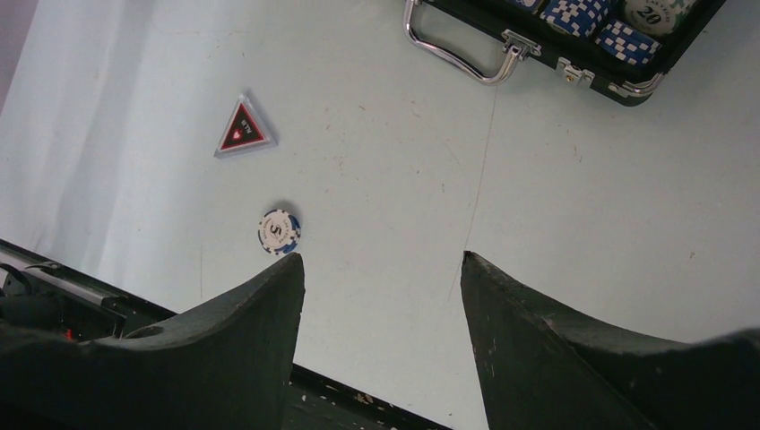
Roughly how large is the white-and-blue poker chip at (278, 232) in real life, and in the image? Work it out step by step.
Real size ≈ 4.1 cm
Edge pixels: (269, 253), (288, 213)
Apparent size = √((288 - 269)² + (253 - 213)²) = 44 px
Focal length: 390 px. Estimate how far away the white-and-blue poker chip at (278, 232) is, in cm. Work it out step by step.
Distance from the camera = focal length × real size / apparent size = 390 × 4.1 / 44 = 36.3 cm
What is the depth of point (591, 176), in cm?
29.0
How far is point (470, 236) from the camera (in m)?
0.314
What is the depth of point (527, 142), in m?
0.309
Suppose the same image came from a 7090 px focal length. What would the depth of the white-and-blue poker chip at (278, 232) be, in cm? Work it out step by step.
Distance from the camera = focal length × real size / apparent size = 7090 × 4.1 / 44 = 660.7 cm
